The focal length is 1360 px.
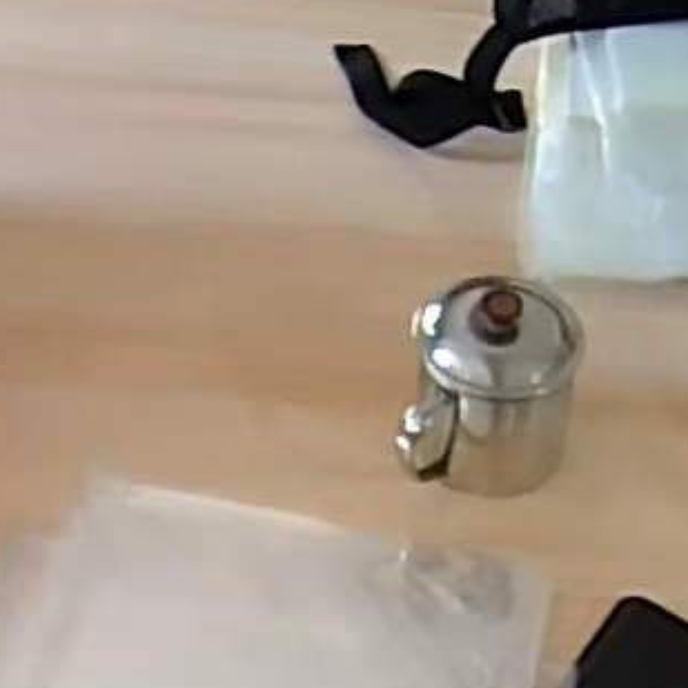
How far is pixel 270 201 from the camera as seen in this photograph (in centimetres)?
94.8

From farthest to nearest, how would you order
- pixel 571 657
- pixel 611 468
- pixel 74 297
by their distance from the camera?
pixel 74 297 → pixel 611 468 → pixel 571 657

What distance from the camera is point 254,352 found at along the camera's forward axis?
85.9cm

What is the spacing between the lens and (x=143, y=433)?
32.08 inches

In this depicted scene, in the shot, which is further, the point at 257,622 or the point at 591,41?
the point at 591,41

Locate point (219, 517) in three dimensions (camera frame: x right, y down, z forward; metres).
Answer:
(-0.065, 0.091, 0.731)

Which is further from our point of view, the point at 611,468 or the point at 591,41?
the point at 591,41

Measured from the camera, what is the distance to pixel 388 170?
0.943m

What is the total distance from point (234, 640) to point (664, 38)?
495 mm

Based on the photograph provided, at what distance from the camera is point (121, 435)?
814mm

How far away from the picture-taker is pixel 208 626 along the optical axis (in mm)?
686

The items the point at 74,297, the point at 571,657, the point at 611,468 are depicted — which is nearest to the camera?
the point at 571,657

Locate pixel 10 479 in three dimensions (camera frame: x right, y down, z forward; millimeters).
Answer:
(-188, 76, 795)

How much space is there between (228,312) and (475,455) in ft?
0.734

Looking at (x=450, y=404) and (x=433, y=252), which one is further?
(x=433, y=252)

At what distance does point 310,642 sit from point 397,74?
19.29 inches

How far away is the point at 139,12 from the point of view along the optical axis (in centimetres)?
110.8

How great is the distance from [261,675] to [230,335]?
0.266 metres

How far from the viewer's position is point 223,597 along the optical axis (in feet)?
2.286

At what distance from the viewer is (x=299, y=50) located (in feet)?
3.489

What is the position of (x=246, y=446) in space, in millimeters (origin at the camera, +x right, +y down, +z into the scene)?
(-56, 59, 800)

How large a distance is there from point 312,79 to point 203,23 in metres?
0.128

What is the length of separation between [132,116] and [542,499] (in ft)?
1.446
